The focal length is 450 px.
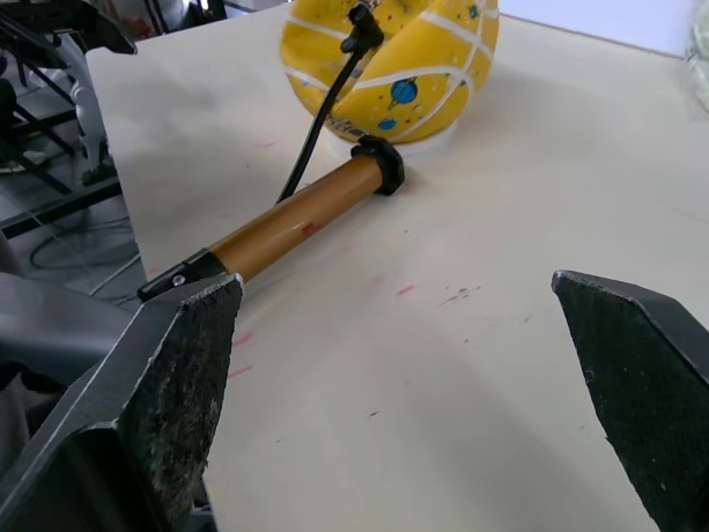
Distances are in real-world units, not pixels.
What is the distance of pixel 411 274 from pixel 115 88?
53.1 centimetres

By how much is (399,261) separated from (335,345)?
0.233 feet

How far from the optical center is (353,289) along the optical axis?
271 millimetres

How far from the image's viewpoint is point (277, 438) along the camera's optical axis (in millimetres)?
207

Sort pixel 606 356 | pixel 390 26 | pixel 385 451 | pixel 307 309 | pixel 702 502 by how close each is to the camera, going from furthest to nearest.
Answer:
1. pixel 390 26
2. pixel 307 309
3. pixel 385 451
4. pixel 606 356
5. pixel 702 502

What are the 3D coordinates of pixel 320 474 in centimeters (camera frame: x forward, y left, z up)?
(19.3, 1.4, -8.9)

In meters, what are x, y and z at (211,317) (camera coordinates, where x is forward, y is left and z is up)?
(0.084, 0.026, -0.009)

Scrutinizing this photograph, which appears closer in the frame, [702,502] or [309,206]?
[702,502]

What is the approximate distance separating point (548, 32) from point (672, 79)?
7.06 inches

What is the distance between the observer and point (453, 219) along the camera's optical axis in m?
0.305

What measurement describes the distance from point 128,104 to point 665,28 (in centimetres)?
58.9

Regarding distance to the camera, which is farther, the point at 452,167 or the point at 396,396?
the point at 452,167

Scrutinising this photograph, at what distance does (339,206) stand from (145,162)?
234 millimetres

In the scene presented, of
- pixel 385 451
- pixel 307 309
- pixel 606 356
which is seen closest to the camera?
pixel 606 356

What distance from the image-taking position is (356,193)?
0.980ft

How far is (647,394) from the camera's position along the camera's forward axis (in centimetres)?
7.2

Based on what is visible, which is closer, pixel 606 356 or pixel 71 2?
pixel 606 356

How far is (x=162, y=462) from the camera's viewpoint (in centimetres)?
6.4

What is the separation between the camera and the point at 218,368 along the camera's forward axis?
0.086 metres

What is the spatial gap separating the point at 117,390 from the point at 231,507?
155mm

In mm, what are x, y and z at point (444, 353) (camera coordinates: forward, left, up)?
(230, -46, -44)

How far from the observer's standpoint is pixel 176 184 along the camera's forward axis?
15.04 inches

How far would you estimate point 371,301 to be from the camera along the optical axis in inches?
10.32
